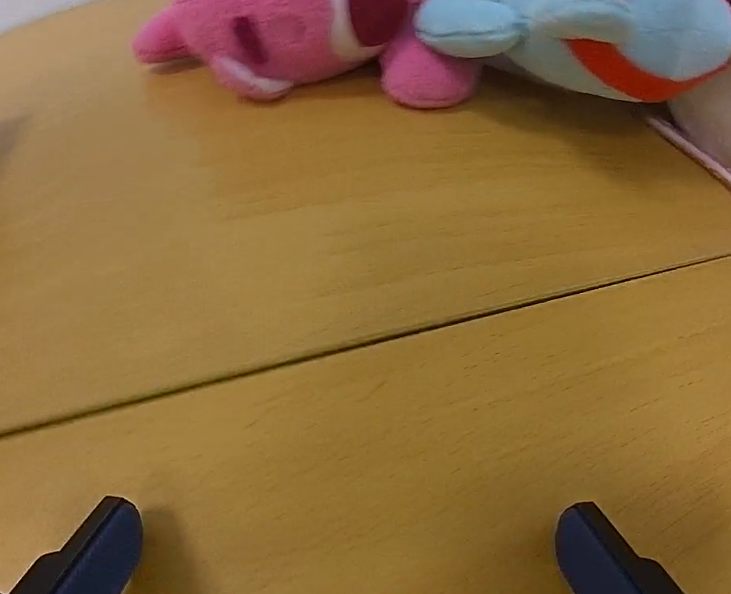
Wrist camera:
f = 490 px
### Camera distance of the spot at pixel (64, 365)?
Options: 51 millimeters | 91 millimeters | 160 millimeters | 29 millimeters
160 millimeters

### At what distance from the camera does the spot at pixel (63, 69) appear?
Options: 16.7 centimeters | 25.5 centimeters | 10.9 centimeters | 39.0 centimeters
39.0 centimeters

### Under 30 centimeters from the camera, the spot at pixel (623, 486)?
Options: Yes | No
Yes

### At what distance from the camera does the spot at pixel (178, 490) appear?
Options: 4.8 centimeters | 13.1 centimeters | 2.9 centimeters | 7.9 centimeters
13.1 centimeters

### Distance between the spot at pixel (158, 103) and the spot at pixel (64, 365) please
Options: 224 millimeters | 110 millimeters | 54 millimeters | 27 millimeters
224 millimeters

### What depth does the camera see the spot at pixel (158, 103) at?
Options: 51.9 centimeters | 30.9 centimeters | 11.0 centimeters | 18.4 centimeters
30.9 centimeters

